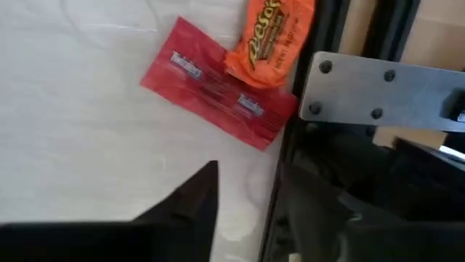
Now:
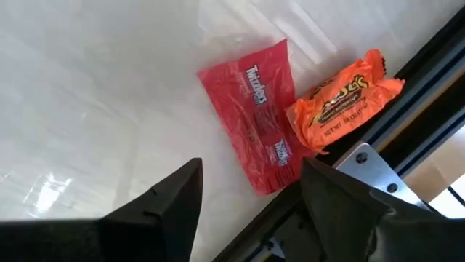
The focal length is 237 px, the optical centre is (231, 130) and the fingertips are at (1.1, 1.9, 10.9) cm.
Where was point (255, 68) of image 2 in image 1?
[175, 53]
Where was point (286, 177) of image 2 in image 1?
[274, 122]
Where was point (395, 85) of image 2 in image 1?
out of view
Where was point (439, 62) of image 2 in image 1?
out of view
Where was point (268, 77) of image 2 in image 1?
[191, 53]
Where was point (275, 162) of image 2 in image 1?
[251, 115]
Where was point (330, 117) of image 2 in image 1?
[270, 49]
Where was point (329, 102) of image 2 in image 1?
[253, 39]
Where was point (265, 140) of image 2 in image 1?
[227, 102]
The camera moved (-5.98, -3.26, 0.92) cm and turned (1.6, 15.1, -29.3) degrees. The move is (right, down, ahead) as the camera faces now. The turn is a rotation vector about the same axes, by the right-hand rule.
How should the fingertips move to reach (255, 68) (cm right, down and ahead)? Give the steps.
In image 1: (175, 53)
Lens distortion: small
Without the rotation = (175, 53) rotated by (-1.6, -15.1, 29.3) degrees = (156, 19)
Shift in x = 156 - 255 = -99 px
Pixels from centre = 156 - 231 = -75 px
Depth = (focal length × move right - pixels from centre × move ahead) / shift = (237 × (-5.98) - (-75) × 0.92) / (-99) = (-1417.26 - (-69)) / (-99) = -1348.26 / (-99) = 13.6 cm
Right of the camera = (x - centre x) × depth / focal length = (255 - 231) × 13.6 / 237 = 1.4 cm
Down from the camera = (y - centre y) × depth / focal length = (68 - 130) × 13.6 / 237 = -3.6 cm
Offset = (right, down, depth) - fingertips = (1.4, -3.6, 13.6) - (1.1, 1.9, 10.9) = (0.3, -5.5, 2.7) cm
If I closed now, would that point be between the fingertips? no
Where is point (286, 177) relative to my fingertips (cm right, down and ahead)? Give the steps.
In image 1: (274, 122)
Lens distortion: small
Without the rotation = (274, 122) rotated by (-1.6, -15.1, 29.3) degrees = (210, 135)
Shift in x = 210 - 286 = -76 px
Pixels from centre = 210 - 231 = -21 px
Depth = (focal length × move right - pixels from centre × move ahead) / shift = (237 × (-5.98) - (-21) × 0.92) / (-76) = (-1417.26 - (-19.32)) / (-76) = -1397.94 / (-76) = 18.4 cm
Right of the camera = (x - centre x) × depth / focal length = (286 - 231) × 18.4 / 237 = 4.3 cm
Down from the camera = (y - centre y) × depth / focal length = (177 - 130) × 18.4 / 237 = 3.6 cm
Offset = (right, down, depth) - fingertips = (4.3, 3.6, 18.4) - (1.1, 1.9, 10.9) = (3.2, 1.7, 7.5) cm
If I closed now, would that point be between the fingertips? no
